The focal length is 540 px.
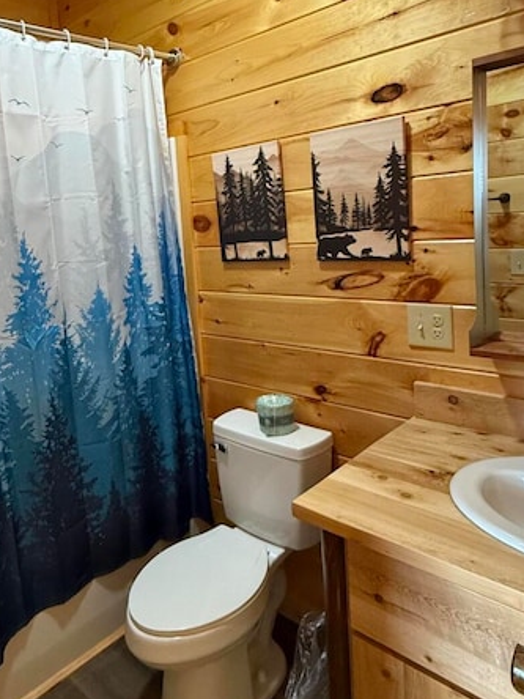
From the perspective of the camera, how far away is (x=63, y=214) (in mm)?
1572

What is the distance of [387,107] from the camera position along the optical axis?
54.1 inches

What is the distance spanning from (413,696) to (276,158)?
52.3 inches

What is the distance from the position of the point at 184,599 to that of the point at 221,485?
1.38 feet

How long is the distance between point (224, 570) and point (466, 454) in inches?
29.1

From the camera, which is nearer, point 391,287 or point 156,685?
point 391,287

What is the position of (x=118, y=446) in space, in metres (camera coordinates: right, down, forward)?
(-0.49, 0.31, 1.83)

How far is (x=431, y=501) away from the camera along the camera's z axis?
3.68 ft

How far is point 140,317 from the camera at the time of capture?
5.99 ft

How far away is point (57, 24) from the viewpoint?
207 cm

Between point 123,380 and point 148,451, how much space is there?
0.29 meters

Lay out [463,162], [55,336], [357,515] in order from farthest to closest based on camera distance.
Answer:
[55,336] → [463,162] → [357,515]

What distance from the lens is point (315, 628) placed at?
1684 millimetres

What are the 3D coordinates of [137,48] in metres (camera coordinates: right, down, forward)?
(-0.42, -1.03, 1.68)

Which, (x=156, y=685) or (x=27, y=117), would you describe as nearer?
(x=27, y=117)

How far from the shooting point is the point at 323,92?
1.46 m

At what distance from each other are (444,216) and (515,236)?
16cm

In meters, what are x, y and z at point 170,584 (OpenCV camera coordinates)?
(-0.26, 0.63, 1.54)

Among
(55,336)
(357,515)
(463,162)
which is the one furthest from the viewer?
(55,336)

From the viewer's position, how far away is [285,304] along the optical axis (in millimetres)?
1730

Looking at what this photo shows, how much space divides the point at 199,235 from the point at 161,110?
1.50 feet

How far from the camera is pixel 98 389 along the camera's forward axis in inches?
68.6

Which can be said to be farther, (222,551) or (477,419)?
(222,551)
